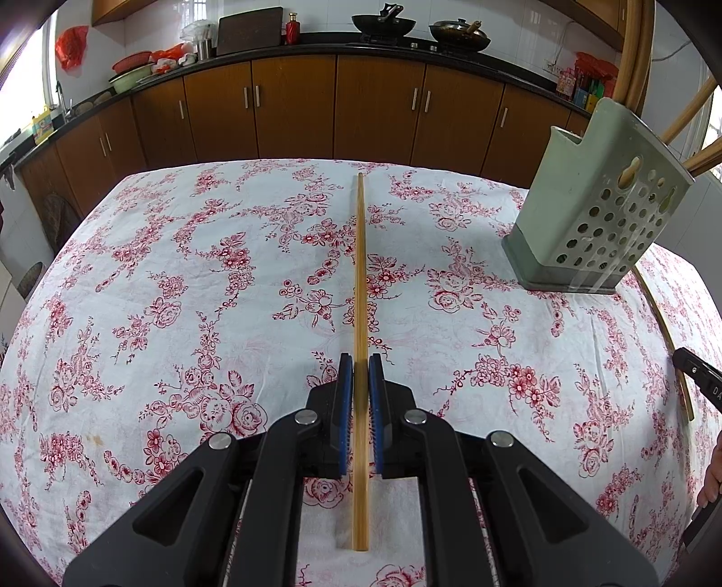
Q: If I'm looking through this camera, how far away is point 367,318 in cm?
A: 14.6
Q: Looking at this photo, would you say point 331,114 is nearer to the camera than point 483,172?
A: Yes
Q: Please determine how far apart point 343,533 and point 331,114 are. [cm]
A: 132.1
